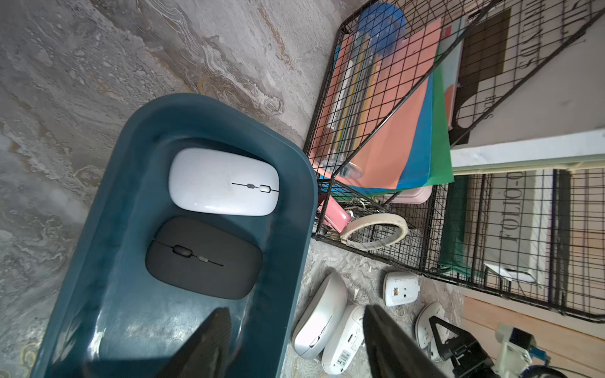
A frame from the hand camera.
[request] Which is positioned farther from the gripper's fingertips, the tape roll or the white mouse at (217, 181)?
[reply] The tape roll.
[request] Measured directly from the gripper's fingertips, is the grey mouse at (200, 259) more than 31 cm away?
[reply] No.
